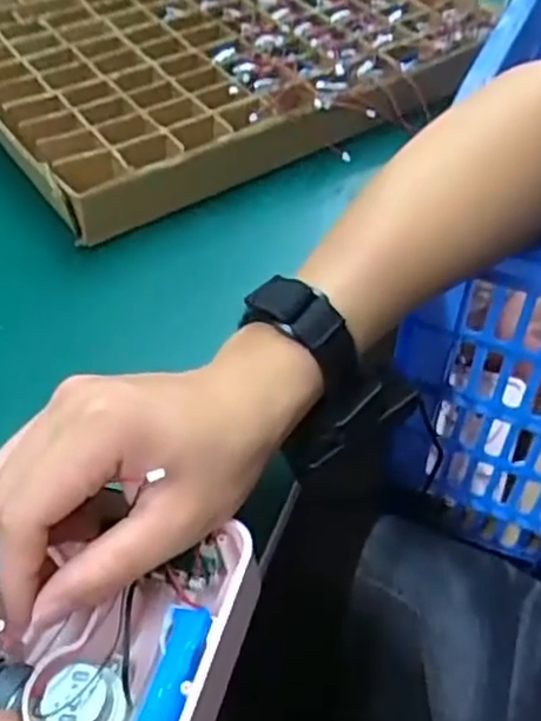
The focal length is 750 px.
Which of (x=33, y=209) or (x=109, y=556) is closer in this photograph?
(x=109, y=556)

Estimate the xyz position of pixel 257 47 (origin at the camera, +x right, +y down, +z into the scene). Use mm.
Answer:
(-10, -248, 591)

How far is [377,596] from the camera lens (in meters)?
0.501

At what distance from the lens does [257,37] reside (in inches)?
23.85

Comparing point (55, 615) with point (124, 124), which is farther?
point (124, 124)

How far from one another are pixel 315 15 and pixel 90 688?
0.549 m

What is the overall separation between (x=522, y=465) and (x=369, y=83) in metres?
0.310

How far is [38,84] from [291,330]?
13.49 inches

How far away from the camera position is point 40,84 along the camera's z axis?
551mm

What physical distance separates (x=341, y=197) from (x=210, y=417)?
302mm

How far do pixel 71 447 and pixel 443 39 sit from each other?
49.6cm

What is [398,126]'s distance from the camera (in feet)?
1.909

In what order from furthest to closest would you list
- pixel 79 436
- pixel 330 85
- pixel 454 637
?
pixel 330 85, pixel 454 637, pixel 79 436

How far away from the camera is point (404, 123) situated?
585mm

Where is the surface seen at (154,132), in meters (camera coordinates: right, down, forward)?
(-0.079, -0.157, 0.514)

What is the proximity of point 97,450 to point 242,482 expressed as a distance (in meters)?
0.065

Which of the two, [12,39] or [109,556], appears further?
[12,39]

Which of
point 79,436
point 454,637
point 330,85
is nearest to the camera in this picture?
point 79,436

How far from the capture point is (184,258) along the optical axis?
1.751ft

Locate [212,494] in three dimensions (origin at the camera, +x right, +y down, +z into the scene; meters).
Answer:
(-0.023, 0.053, 0.299)

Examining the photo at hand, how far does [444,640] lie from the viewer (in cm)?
49.2

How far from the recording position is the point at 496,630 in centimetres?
49.6

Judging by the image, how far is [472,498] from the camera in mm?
616
